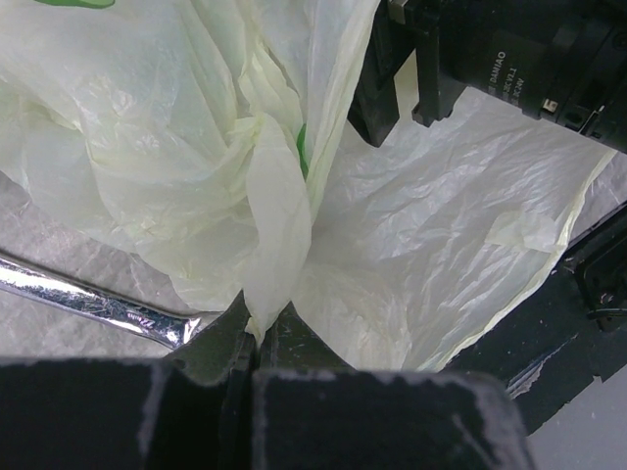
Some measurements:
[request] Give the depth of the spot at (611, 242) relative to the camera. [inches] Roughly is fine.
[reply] Roughly 15in
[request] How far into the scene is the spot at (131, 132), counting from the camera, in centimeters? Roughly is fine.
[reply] Roughly 14cm
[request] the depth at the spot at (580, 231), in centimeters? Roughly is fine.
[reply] Roughly 38cm
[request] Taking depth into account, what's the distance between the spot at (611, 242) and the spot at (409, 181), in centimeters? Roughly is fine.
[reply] Roughly 23cm
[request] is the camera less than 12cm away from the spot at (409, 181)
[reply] Nope
